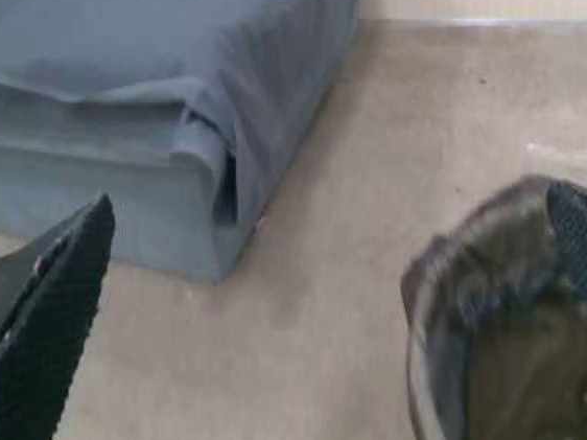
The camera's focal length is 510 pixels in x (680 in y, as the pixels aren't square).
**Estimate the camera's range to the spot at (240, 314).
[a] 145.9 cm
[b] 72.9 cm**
b

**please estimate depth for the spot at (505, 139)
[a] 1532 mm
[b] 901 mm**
b

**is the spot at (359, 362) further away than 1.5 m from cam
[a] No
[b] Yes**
a

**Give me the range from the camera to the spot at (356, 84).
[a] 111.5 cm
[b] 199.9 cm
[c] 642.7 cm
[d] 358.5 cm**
a

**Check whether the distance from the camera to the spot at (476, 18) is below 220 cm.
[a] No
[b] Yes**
b

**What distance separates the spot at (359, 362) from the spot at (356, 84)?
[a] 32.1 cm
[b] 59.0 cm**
b

